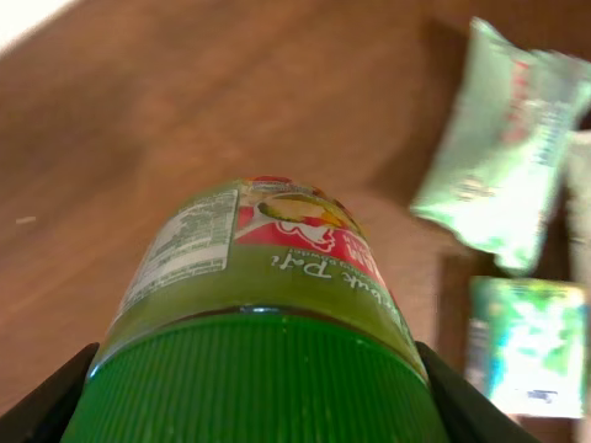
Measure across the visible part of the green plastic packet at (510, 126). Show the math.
Physical size ≈ 11.3 cm
Edge pixels: (464, 242), (540, 51)
Apparent size = sqrt((540 - 464)^2 + (242 - 51)^2) = 206 px
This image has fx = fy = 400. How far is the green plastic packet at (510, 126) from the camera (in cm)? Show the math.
Depth = focal length * physical size / apparent size = 400 * 11.3 / 206 = 21.9 cm
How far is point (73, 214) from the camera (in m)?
0.27
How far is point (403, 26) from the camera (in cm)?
25.8
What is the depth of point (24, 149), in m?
0.27
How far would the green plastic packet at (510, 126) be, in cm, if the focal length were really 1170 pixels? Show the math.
Depth = focal length * physical size / apparent size = 1170 * 11.3 / 206 = 64.2 cm
